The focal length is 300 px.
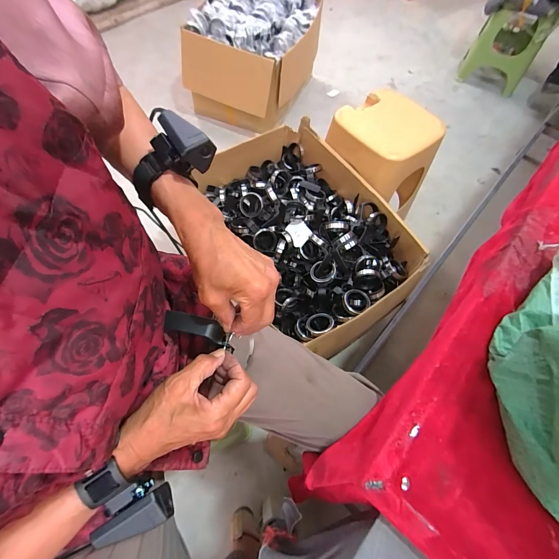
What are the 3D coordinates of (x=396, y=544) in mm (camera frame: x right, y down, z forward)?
(105, 237, 269)

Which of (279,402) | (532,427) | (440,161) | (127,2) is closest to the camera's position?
(532,427)

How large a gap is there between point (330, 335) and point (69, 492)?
56.9 centimetres

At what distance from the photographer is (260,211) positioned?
2.974 ft

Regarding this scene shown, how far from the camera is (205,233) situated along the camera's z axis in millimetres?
289

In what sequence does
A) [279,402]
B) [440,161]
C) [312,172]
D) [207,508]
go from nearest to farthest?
1. [279,402]
2. [207,508]
3. [312,172]
4. [440,161]

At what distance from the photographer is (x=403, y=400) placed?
0.32 meters

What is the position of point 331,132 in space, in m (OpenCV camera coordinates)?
(0.165, -0.471, 0.968)

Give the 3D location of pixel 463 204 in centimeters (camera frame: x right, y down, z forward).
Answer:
(84.8, -34.7, 141.2)

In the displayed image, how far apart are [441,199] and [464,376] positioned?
1.33 m

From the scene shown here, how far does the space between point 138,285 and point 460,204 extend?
1.56 metres

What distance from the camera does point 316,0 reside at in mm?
1465

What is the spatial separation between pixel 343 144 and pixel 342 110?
0.336 feet

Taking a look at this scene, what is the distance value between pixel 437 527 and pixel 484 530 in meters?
0.04

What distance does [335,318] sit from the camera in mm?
805

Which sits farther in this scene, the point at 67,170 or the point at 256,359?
the point at 256,359

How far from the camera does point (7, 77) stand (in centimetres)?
13.2

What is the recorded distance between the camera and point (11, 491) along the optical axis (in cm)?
17.8

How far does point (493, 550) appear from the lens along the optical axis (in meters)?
0.26

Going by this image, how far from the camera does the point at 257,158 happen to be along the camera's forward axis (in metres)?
1.08

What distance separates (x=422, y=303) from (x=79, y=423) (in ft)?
3.84

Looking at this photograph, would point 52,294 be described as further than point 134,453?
No

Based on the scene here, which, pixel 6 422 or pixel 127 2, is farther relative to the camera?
pixel 127 2
